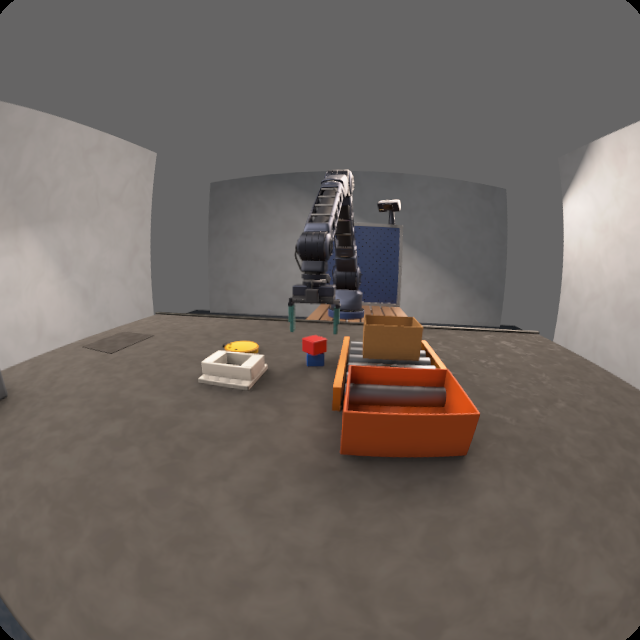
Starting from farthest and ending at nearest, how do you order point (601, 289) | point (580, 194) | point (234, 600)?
1. point (580, 194)
2. point (601, 289)
3. point (234, 600)

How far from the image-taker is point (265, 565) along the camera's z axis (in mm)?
191

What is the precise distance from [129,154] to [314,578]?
4.430 meters

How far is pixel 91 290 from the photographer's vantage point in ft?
7.948

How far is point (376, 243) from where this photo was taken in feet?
5.798

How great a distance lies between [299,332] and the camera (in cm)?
109.9

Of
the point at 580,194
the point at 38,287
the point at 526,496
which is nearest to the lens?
the point at 526,496

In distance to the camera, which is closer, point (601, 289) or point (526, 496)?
point (526, 496)

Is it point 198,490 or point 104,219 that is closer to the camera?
point 198,490

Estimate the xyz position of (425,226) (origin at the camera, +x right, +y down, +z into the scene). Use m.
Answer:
(2.060, -1.826, 4.721)

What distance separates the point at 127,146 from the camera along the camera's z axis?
8.142 feet

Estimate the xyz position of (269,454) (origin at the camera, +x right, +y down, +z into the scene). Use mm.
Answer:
(-80, 213, 381)

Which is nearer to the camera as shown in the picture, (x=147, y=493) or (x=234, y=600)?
(x=234, y=600)

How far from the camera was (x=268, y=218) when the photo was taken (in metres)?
5.147

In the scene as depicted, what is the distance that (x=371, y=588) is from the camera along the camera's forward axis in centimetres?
16.4

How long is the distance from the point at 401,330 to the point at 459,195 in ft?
17.244

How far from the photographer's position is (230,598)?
0.472 feet

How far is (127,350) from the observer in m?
0.787

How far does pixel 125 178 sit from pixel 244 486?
411.6 cm

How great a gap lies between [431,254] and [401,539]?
5.280 metres

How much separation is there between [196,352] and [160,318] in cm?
68.4

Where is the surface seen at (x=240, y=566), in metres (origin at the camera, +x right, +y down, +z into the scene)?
(-0.083, 0.257, 0.185)

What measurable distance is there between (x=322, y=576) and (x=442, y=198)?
5.652 metres
